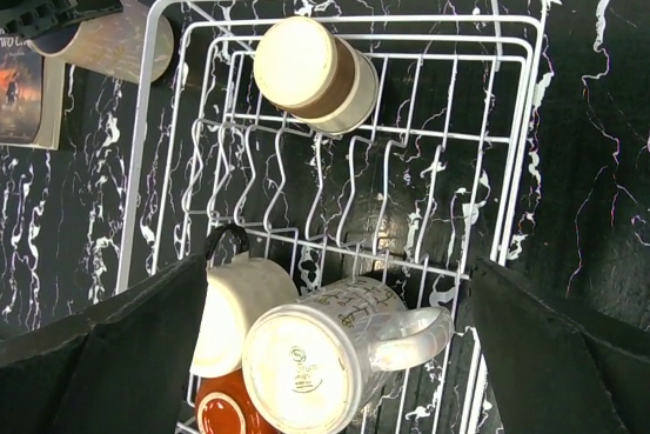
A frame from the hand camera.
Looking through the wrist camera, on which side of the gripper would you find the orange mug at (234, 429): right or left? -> left
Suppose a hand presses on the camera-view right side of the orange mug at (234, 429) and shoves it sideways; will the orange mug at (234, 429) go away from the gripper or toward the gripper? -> away from the gripper
